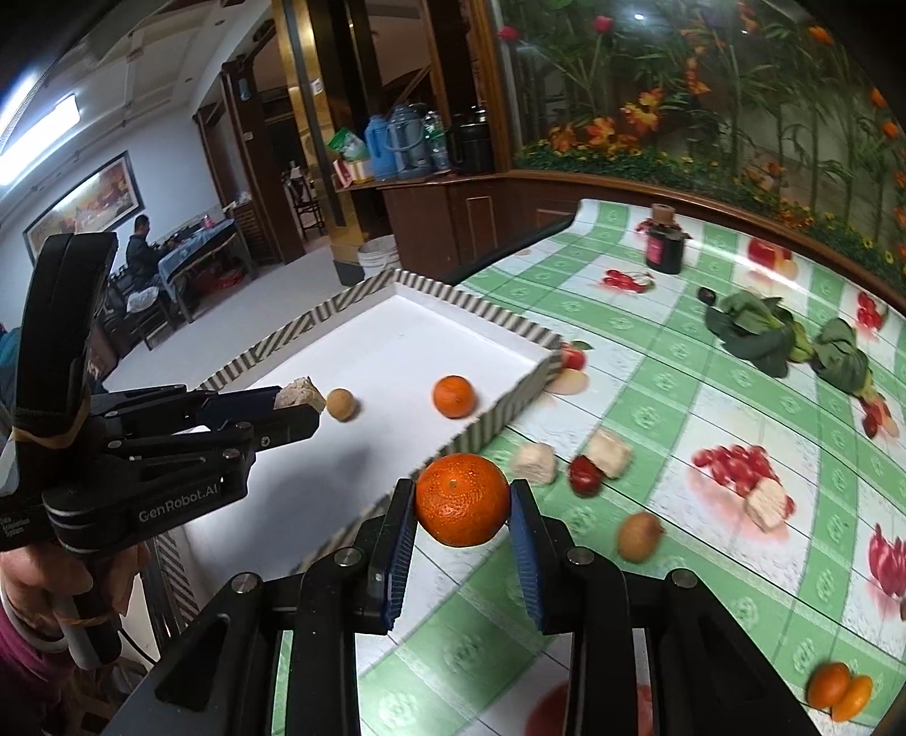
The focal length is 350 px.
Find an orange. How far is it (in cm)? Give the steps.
Pixel: (460, 491)
Edge pixels: (462, 453), (462, 546)
Size in the image = 546 - 453 = 93 px
Actual size ~ 3.2 cm
Distance from the camera = focal length * actual size / size in the image = 350 * 3.2 / 93 = 12.0 cm
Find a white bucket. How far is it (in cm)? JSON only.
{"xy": [379, 254], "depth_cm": 179.9}
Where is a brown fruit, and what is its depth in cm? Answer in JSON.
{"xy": [640, 533], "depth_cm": 15.9}
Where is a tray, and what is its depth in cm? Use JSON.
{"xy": [382, 341], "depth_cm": 34.0}
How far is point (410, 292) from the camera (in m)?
0.38
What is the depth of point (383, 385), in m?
0.30
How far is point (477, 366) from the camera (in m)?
0.30
